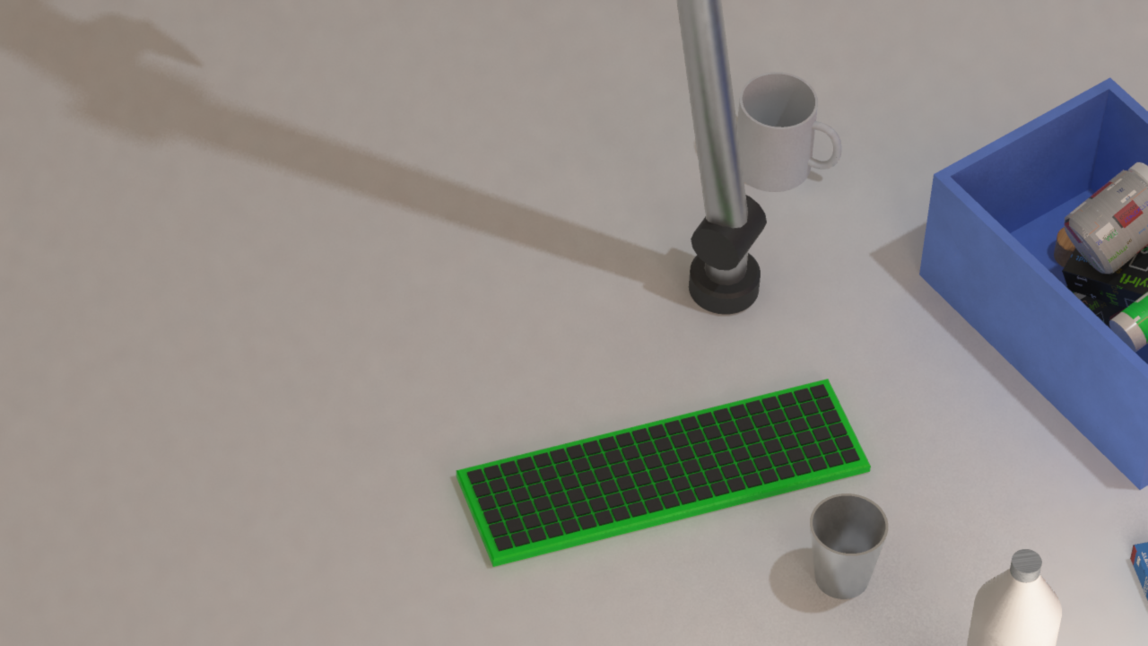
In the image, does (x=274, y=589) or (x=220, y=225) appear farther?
(x=220, y=225)

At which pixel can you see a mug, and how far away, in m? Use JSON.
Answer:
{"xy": [780, 132], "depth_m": 4.802}

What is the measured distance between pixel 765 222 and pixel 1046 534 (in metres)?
0.47

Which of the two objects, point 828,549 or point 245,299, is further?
point 245,299

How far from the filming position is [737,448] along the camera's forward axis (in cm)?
461.1

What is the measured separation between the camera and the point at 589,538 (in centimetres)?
453.4

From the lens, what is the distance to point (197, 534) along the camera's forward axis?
14.870 ft

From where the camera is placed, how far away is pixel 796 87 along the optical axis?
15.951 ft

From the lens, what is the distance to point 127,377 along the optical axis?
467.0cm

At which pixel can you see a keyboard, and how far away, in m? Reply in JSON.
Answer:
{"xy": [661, 472], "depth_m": 4.585}

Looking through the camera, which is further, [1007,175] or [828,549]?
[1007,175]

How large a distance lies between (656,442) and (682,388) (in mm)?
98

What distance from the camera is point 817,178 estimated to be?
489.6cm

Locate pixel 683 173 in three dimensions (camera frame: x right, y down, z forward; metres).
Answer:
(0.127, -0.173, 4.894)

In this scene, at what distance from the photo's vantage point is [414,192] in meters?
4.86

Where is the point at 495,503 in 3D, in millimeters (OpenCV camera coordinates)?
(-85, 195, 4550)

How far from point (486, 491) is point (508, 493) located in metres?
0.02

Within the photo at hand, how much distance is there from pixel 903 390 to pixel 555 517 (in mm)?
436

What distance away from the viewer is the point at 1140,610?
4506mm
